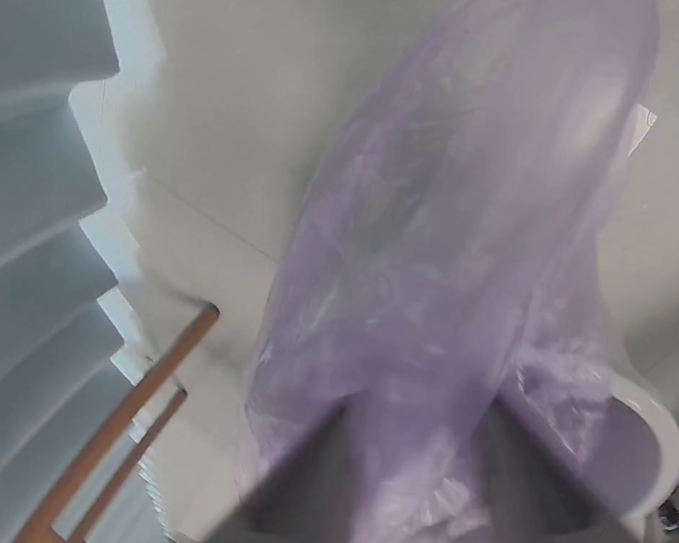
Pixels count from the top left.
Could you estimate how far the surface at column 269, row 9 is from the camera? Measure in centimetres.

Approximately 31.0 cm

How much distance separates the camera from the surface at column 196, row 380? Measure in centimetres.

Approximately 73.6 cm

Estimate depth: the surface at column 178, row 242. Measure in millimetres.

Approximately 534 mm

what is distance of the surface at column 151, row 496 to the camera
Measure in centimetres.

Approximately 160.4 cm

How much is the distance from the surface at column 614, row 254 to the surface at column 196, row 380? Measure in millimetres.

Approximately 735 mm

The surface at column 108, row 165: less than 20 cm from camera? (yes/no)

No

